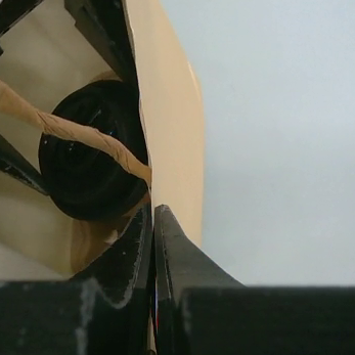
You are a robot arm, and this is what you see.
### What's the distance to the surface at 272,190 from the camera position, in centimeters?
50.5 centimeters

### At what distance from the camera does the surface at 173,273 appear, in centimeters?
8.6 centimeters

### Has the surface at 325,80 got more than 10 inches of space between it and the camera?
yes

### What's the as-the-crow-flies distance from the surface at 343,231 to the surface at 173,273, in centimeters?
49.5 centimeters

